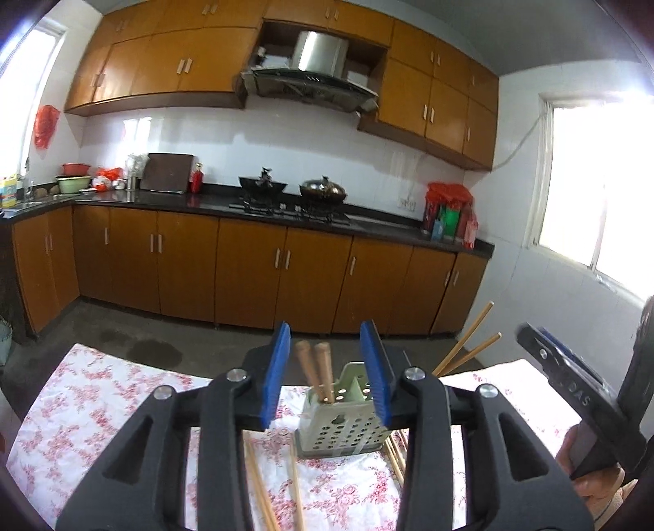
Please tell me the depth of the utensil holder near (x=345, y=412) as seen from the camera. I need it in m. about 0.228 m
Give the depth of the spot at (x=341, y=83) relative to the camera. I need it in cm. about 116.8 cm
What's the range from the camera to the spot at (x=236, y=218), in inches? about 47.4 in
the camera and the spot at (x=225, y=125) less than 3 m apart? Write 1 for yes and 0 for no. 1
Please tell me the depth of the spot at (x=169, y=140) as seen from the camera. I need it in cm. about 142.2 cm
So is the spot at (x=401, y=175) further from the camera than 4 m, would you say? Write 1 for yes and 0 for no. 0
